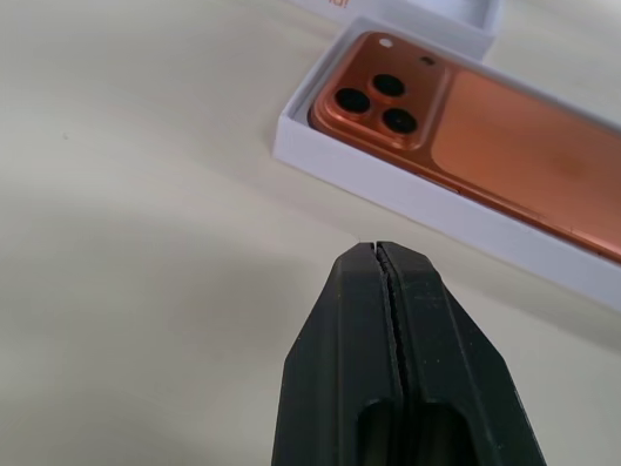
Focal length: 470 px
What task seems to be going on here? Unboxing or packing a phone
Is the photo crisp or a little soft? The photo is a little soft and hazy.
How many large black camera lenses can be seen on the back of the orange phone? There are three large black lenses.
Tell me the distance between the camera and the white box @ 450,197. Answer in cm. 13.5 centimetres
